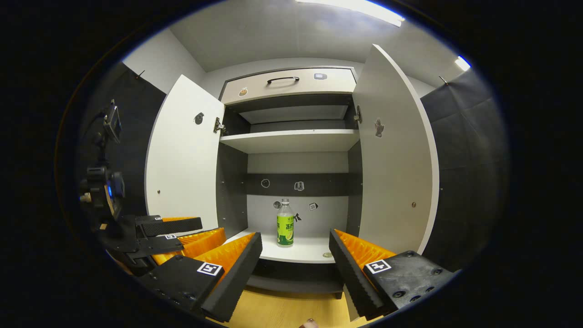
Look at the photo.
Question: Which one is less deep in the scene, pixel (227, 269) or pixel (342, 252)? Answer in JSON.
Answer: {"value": "pixel (227, 269)"}

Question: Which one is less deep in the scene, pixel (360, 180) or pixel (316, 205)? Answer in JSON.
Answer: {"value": "pixel (360, 180)"}

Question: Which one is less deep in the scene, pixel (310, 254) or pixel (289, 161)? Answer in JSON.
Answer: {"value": "pixel (310, 254)"}

